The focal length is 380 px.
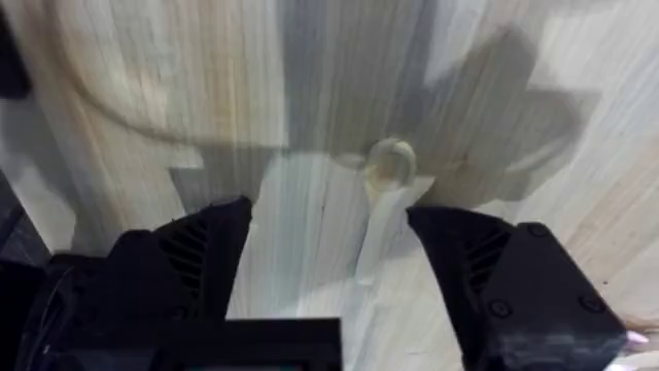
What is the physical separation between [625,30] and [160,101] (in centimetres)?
18.4

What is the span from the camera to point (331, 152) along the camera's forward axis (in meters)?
0.178

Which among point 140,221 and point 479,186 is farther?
point 140,221

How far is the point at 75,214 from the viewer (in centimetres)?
22.1

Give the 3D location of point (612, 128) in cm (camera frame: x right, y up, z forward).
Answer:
(11.8, 2.2, 15.9)

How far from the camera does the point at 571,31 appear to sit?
135 mm

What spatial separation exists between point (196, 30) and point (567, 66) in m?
0.142

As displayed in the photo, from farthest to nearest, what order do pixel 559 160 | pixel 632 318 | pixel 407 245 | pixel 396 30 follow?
pixel 632 318
pixel 407 245
pixel 559 160
pixel 396 30

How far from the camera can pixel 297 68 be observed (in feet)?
0.497

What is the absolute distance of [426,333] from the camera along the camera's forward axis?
0.928 ft

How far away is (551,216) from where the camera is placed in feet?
0.640

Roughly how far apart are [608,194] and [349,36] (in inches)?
5.78

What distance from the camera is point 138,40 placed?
0.148 metres

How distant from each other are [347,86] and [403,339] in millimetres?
217

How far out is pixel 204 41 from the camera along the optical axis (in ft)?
0.481

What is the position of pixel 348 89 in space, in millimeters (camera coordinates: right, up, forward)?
(6, 38, 156)

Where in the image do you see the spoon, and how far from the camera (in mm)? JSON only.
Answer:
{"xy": [383, 196], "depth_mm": 194}
